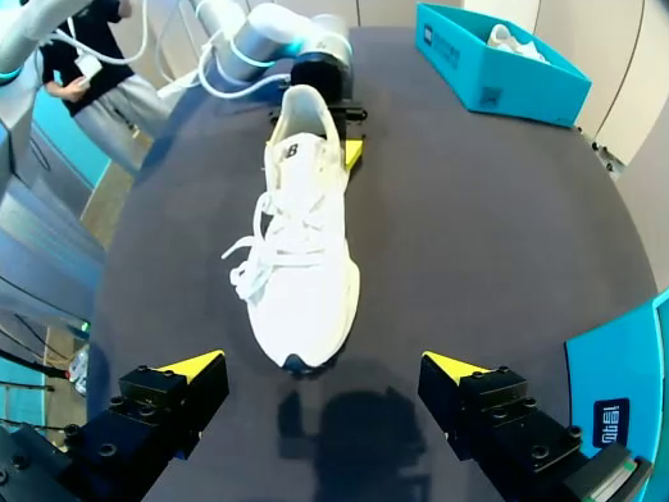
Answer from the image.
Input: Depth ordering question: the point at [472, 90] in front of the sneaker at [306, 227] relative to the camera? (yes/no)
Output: no
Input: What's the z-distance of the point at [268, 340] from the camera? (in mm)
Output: ~205 millimeters
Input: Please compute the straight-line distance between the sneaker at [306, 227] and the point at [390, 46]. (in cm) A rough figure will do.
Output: ~66 centimeters
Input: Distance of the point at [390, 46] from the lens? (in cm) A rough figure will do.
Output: ~57 centimeters
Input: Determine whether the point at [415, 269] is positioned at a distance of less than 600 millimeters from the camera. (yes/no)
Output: yes
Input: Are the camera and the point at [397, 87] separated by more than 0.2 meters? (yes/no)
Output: yes
